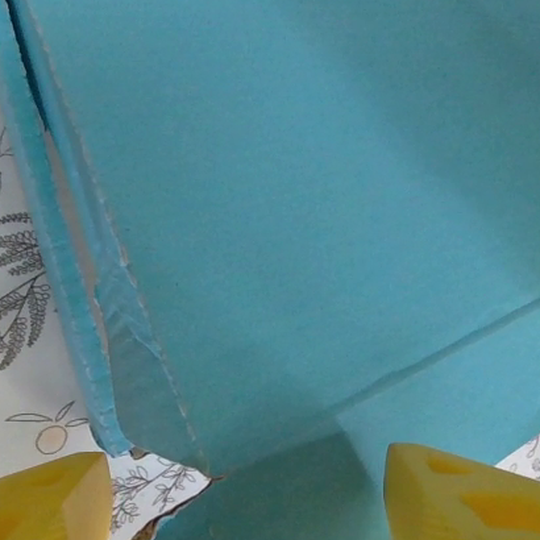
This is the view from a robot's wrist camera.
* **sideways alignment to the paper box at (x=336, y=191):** 2.1 centimeters to the right
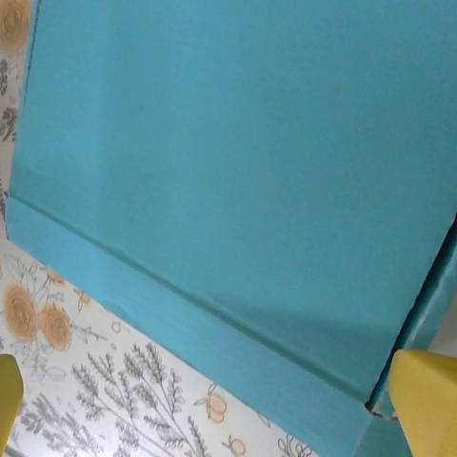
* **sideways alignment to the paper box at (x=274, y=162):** 2.2 centimeters to the right
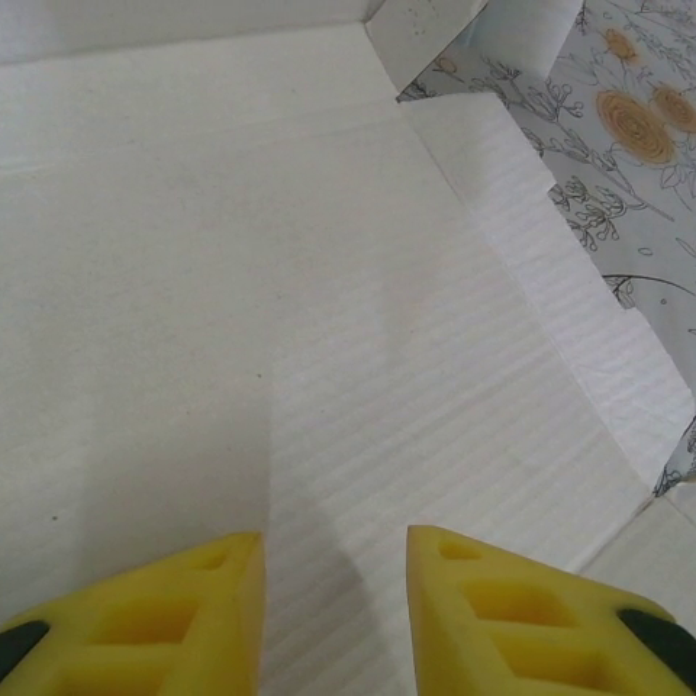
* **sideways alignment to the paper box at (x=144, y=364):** 3.6 centimeters to the left
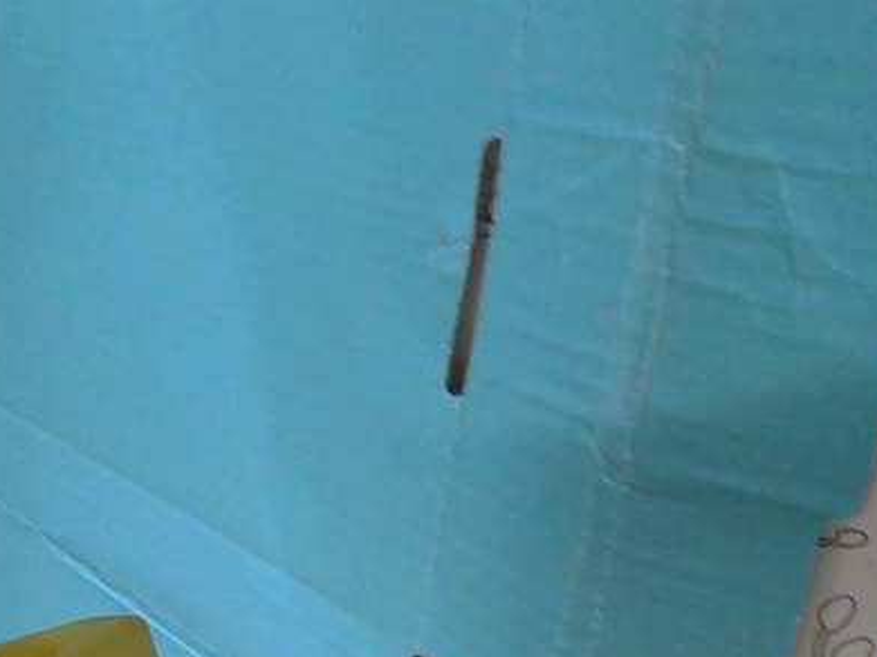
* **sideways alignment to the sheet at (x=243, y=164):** 5.2 centimeters to the left
